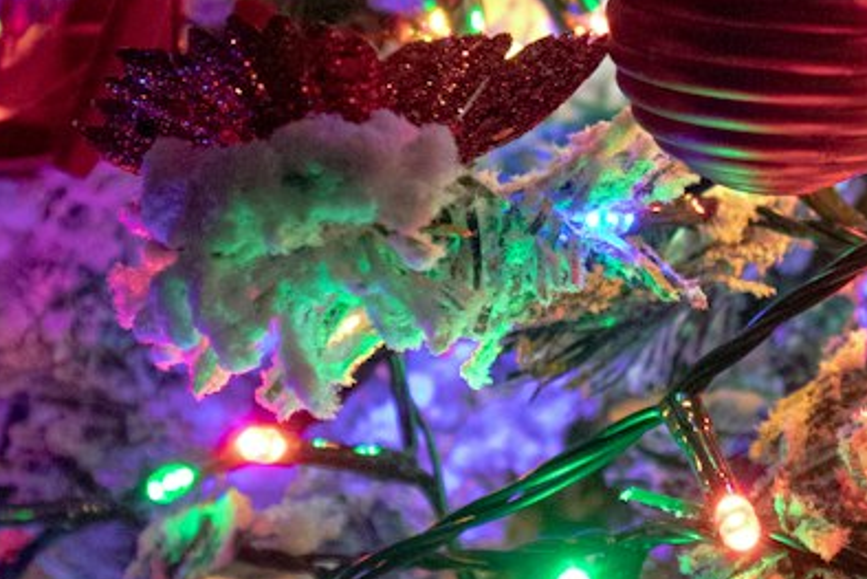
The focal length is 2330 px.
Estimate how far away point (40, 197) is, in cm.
61.1
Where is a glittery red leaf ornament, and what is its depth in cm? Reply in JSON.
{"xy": [337, 82], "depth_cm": 43.7}
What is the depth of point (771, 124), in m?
0.390
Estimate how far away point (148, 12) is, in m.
0.601
